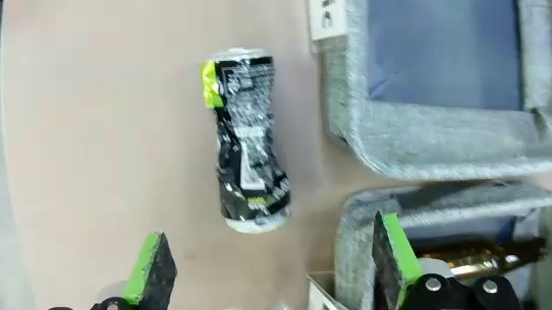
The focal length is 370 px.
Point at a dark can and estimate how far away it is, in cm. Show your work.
Location: (246, 152)
Endpoints: (234, 48), (258, 232)
Size in the image = √((258 − 234)² + (232 − 48)²) = 186 px
Physical size ≈ 13.3 cm
Distance from the camera = focal length × physical size ÷ size in the image = 370 × 13.3 ÷ 186 = 26.5 cm
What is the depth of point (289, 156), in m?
0.31
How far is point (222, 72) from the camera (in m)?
0.25
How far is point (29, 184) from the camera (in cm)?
32.1
